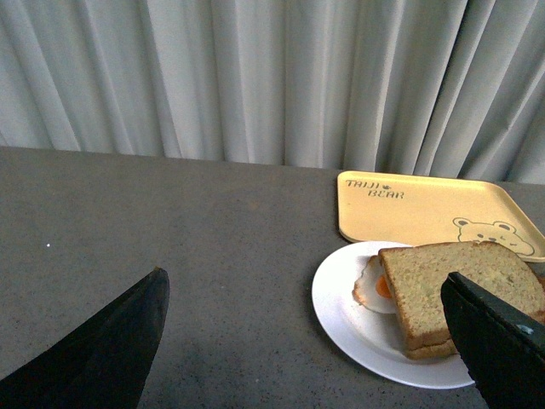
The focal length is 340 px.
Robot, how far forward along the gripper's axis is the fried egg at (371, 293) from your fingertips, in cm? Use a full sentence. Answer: The forward offset of the fried egg at (371, 293) from the gripper's fingertips along the gripper's pointing direction is 21.4 cm.
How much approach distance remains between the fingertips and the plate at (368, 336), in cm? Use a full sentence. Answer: To be level with the plate at (368, 336), the gripper must still advance 16.5 cm.
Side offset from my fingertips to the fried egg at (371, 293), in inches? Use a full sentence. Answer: To be in line with the fried egg at (371, 293), the fingertips should slide 4.2 in right.
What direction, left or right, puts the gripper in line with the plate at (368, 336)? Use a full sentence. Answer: With respect to the fingers, the plate at (368, 336) is located on the right.
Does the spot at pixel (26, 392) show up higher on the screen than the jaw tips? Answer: No.
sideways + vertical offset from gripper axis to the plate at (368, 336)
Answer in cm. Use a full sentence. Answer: To line the gripper up with the plate at (368, 336) in its own frame, it should move 9.3 cm right and 22.5 cm down.
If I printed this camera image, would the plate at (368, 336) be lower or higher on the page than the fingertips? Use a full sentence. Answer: In the camera image, the plate at (368, 336) appears lower than the fingertips.
